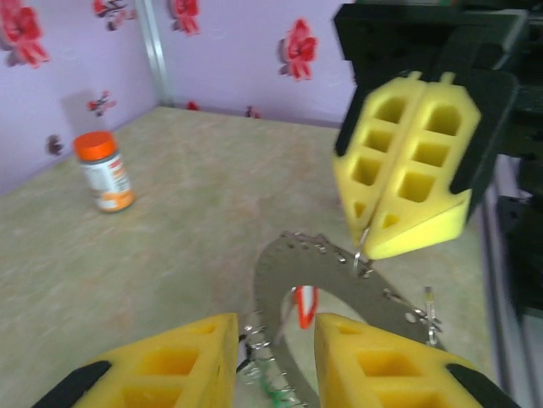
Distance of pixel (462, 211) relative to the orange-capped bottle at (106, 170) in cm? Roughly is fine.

45 cm

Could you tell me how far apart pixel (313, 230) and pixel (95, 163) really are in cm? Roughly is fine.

30 cm

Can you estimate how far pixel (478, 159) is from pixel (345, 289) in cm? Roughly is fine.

7 cm

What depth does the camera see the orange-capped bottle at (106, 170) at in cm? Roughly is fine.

45 cm

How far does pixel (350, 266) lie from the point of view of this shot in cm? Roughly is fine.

13 cm

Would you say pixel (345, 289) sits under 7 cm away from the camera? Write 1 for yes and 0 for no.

0

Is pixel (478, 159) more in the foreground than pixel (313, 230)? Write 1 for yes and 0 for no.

1

